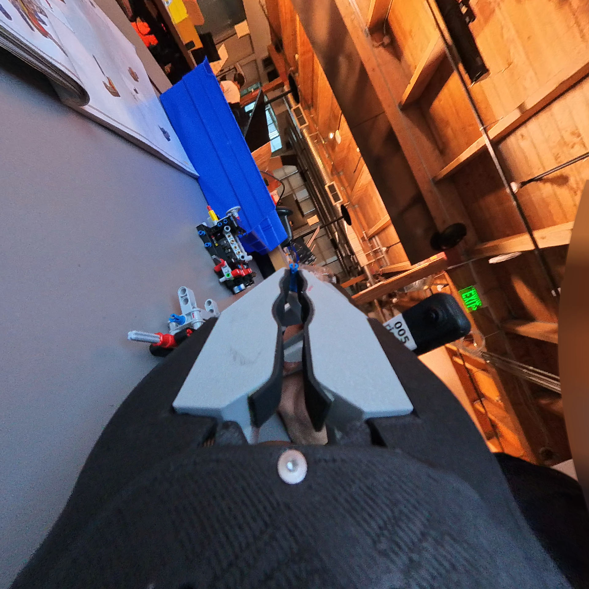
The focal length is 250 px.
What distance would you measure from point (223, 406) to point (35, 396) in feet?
0.221

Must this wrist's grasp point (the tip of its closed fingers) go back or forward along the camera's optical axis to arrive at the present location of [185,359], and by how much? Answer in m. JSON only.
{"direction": "back", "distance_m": 0.074}

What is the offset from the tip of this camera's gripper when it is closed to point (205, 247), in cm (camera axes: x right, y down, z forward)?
(-11.1, -4.4, 15.6)

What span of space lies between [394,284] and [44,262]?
4.234 metres

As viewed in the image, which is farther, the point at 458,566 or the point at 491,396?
the point at 491,396

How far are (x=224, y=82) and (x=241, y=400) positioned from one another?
16.859 ft

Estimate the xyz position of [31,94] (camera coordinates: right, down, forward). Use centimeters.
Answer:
(-14.7, -11.2, 13.8)

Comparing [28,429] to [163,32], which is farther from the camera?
[163,32]

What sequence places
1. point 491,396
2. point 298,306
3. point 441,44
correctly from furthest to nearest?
point 491,396
point 441,44
point 298,306

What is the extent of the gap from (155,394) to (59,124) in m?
0.185

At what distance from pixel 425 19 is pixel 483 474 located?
4.755 m

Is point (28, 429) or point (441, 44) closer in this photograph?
point (28, 429)

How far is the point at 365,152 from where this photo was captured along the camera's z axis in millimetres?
4167

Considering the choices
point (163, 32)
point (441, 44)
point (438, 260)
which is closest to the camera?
point (163, 32)

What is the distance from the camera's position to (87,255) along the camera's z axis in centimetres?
12.6

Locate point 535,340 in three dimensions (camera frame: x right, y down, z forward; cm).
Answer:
(337.7, 64.2, 345.9)

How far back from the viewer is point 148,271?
16.9cm

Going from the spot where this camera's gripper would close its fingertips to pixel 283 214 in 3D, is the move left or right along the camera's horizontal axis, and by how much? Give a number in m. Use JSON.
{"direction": "left", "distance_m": 0.042}

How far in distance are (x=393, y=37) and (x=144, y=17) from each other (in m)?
3.857

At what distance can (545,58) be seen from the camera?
7.104 ft

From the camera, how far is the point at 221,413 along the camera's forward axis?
0.063 metres

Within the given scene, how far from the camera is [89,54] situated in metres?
0.213

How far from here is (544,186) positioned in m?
2.607

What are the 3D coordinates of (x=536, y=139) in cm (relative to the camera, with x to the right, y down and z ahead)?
(244.9, -157.2, 250.5)

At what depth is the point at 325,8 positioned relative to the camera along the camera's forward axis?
3898 millimetres

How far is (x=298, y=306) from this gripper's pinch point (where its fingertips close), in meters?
0.024

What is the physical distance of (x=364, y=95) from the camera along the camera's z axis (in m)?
3.975
